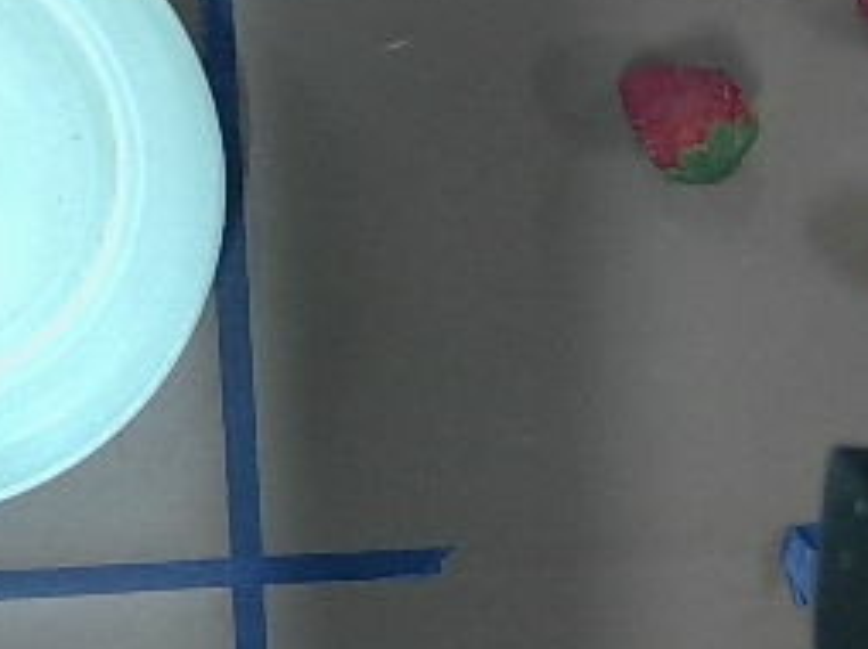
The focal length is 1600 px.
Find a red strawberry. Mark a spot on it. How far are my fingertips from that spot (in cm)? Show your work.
Where the fingertips would meet: at (337, 495), depth ≈ 15.9 cm
Red strawberry: at (692, 114), depth ≈ 43.7 cm
Ahead = object depth - fingertip depth = 43.7 - 15.9 = 27.8 cm
Right of the fingertips ≈ 11.7 cm
Down from the fingertips ≈ -3.7 cm
Distance = sqrt(ahead^2 + right^2 + down^2) = sqrt(27.8^2 + 11.7^2 + (-3.7)^2) = 30.4 cm
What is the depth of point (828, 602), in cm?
14.4
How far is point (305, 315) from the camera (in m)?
0.48
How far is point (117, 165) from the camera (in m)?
0.46
